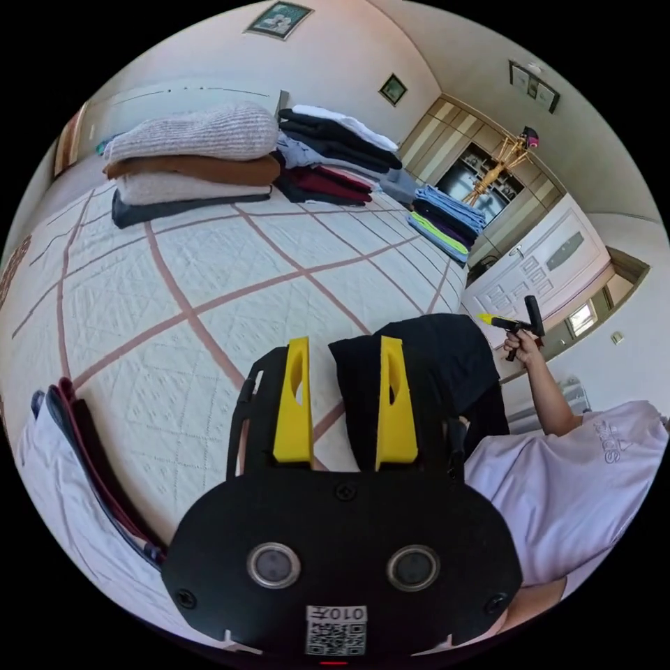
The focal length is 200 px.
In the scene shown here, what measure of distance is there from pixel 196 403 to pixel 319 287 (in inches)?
11.19

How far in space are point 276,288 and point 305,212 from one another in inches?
14.50

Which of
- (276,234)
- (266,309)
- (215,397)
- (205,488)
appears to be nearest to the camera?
(205,488)

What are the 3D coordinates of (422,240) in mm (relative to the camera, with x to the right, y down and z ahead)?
(477, -571, 943)

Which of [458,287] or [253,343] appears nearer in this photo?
[253,343]

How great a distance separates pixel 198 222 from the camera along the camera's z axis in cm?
31.5

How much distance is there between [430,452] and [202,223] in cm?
51.6

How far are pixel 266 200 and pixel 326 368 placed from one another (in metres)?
0.538

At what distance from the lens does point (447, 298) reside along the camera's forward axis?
661 millimetres

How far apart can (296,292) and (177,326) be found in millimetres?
201

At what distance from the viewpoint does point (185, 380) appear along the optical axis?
0.189 meters

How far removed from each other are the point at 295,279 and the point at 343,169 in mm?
508

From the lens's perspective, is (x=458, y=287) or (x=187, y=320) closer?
(x=187, y=320)

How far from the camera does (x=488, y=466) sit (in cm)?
29.3

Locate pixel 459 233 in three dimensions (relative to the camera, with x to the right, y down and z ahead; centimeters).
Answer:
(72.9, -65.2, 92.1)

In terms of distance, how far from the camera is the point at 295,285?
13.58 inches

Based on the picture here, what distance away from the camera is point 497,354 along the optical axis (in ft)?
8.410

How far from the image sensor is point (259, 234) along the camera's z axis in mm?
377

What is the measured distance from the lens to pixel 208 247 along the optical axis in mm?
301

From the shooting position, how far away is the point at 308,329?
0.304 metres

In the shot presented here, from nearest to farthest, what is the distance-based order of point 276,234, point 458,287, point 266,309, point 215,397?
1. point 215,397
2. point 266,309
3. point 276,234
4. point 458,287

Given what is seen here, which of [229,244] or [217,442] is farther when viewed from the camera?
[229,244]

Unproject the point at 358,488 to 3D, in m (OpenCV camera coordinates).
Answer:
(0.006, 0.042, 0.048)
